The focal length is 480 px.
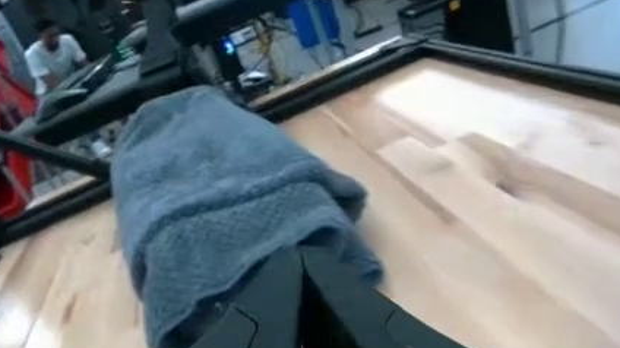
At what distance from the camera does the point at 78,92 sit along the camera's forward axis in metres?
1.031

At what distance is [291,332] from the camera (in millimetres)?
65

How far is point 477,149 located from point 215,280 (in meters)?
0.282

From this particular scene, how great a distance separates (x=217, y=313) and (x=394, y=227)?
16.7 cm

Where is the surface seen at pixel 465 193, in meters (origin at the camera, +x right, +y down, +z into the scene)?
(0.125, 0.016, 0.399)

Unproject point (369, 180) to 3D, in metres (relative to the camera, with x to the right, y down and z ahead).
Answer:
(0.056, 0.007, 0.471)

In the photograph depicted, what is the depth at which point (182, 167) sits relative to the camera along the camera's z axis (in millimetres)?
416

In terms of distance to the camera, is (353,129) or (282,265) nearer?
(282,265)

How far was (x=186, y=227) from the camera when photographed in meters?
0.318

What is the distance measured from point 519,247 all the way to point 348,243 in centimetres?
11.3

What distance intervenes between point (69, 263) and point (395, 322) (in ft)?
1.857

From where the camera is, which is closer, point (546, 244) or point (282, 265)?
point (282, 265)

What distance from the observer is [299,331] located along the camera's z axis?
6.8 centimetres

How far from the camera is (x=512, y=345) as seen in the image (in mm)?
262

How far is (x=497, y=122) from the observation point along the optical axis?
488mm

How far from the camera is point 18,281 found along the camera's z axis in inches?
21.66

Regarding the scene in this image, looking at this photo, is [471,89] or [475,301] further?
[471,89]
